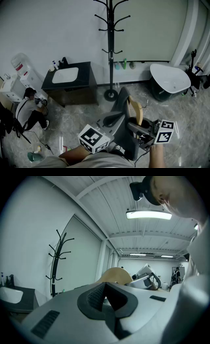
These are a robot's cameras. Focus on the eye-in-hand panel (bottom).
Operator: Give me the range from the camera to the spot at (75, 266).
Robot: About 119.8 centimetres
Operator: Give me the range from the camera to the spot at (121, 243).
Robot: About 278.4 centimetres
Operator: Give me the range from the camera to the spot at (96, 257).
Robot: About 200.7 centimetres
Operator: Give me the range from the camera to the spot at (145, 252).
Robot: About 320.4 centimetres
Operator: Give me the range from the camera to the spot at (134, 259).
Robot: About 396.7 centimetres
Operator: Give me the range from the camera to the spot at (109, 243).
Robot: About 252.9 centimetres
